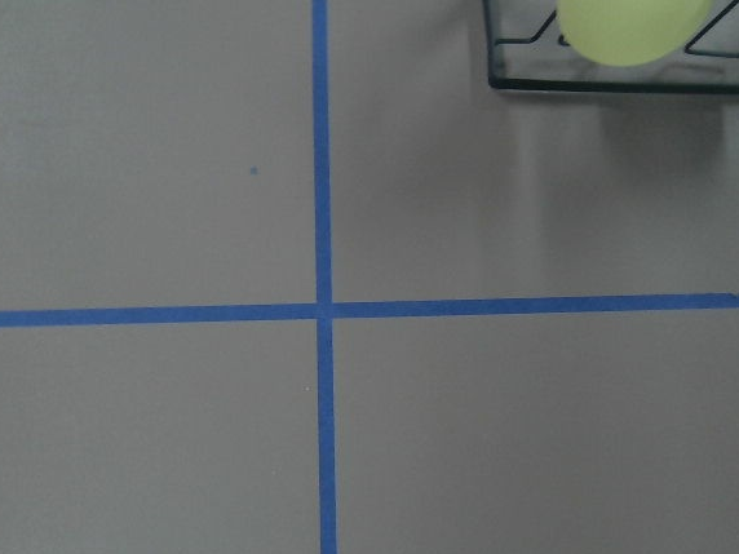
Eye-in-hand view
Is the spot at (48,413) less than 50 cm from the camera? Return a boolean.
True

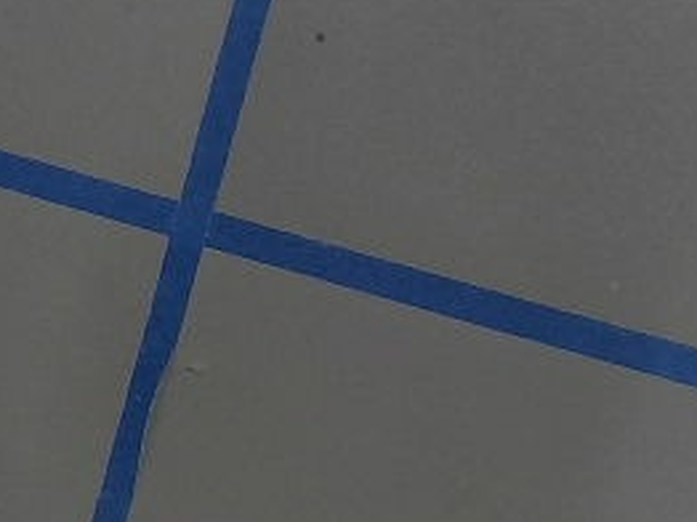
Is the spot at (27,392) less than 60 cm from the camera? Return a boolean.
True

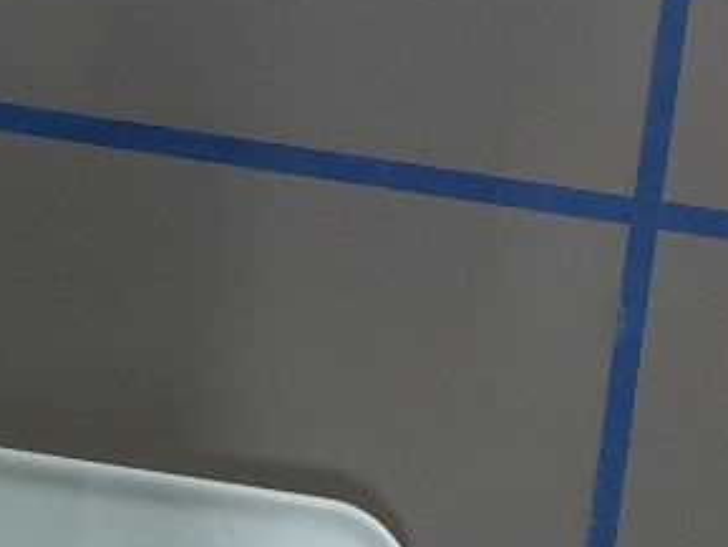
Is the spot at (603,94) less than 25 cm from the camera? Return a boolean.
False

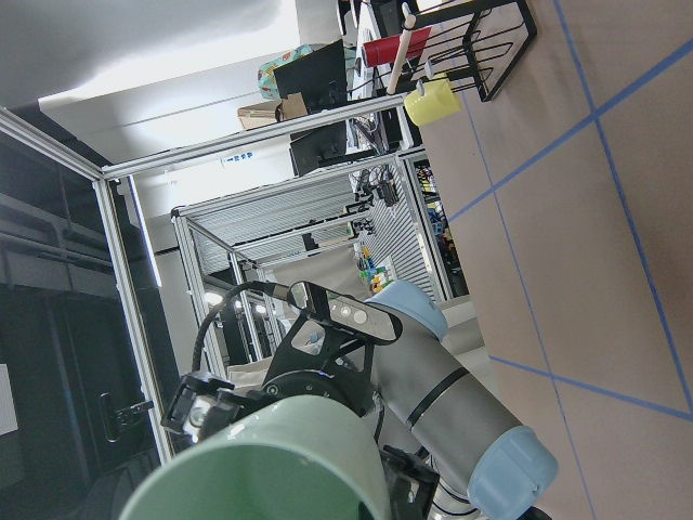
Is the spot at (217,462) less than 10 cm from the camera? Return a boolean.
False

